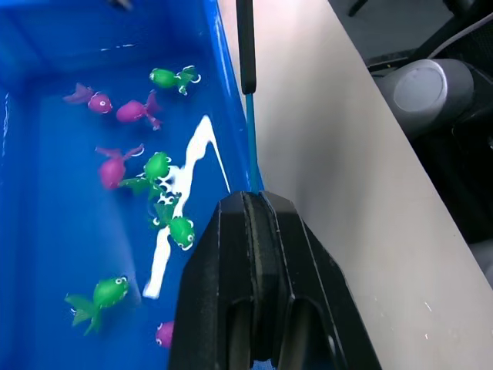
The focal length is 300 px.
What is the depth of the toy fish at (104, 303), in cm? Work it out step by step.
True size ≈ 3.5 cm
Endpoints: (74, 317), (127, 294)
Size in pixels = √((127 - 74)² + (317 - 294)²) = 58 px
Depth = focal length · true size / size in pixels = 300 · 3.5 / 58 = 18.1 cm
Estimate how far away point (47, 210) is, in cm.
21.9
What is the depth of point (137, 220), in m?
0.214
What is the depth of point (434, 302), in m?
0.217
